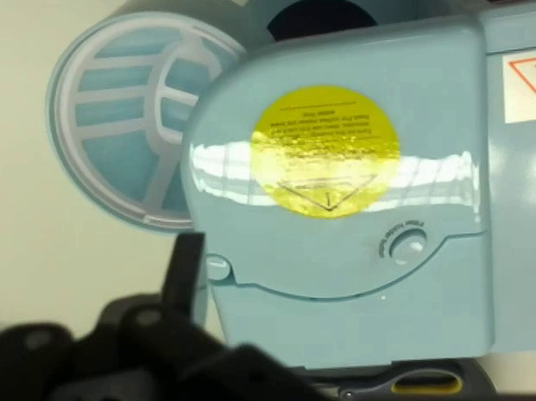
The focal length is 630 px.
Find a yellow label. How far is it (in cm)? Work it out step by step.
Pixel: (326, 150)
Edges: (249, 152), (399, 152)
Apparent span = 399 - 249 = 150 px
True span ≈ 6.5 cm
Depth = focal length * true span / apparent span = 630 * 6.5 / 150 = 27.3 cm
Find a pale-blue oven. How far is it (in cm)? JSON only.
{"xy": [525, 223], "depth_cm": 29.0}
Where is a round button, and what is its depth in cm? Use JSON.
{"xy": [408, 247], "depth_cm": 29.2}
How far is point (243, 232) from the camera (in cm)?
30.2
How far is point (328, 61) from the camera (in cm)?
25.9
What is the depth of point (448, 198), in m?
0.281
